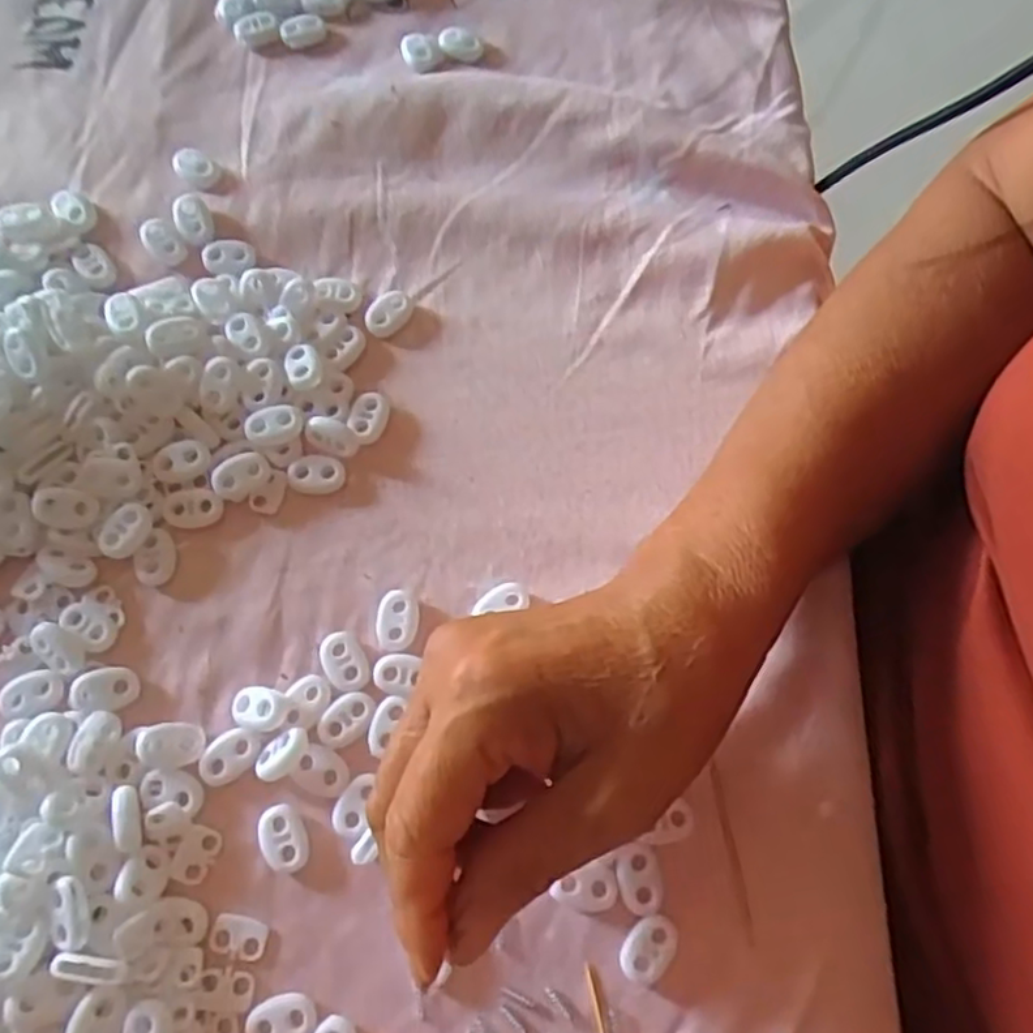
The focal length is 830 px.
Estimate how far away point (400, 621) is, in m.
0.307
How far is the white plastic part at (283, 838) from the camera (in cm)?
28.4
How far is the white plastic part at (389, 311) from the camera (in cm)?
35.1
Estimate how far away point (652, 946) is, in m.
0.273
